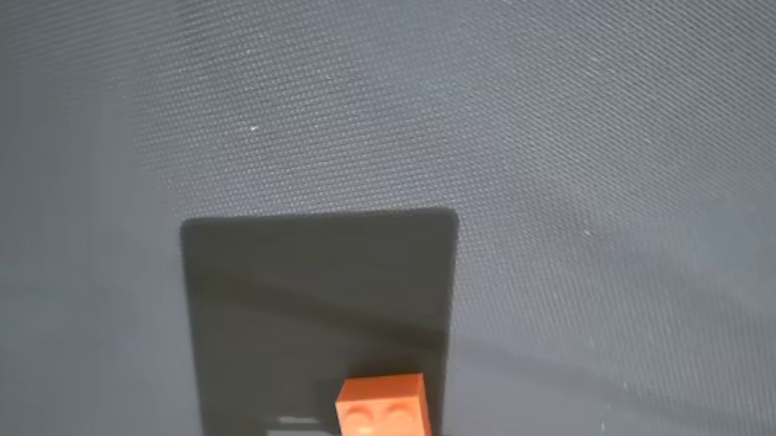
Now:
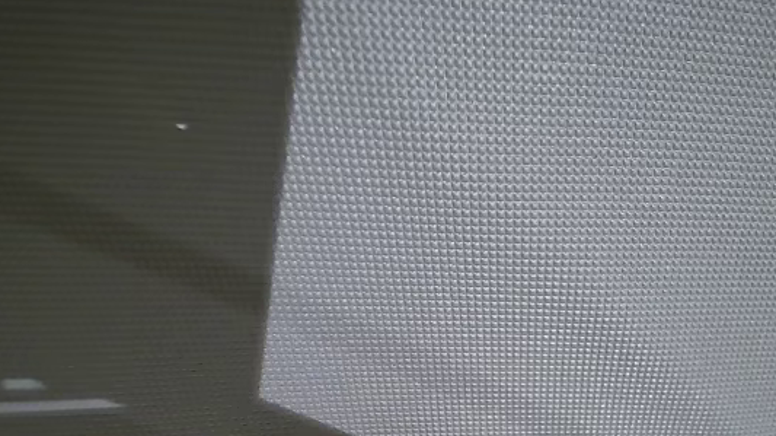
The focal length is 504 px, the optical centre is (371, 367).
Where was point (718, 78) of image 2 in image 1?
out of view
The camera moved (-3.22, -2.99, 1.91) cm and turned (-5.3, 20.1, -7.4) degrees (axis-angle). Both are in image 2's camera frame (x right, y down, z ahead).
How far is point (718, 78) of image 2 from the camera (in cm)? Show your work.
Same point in image 1: out of view, so can't triangulate
Depth by eye ~ 6.9 cm
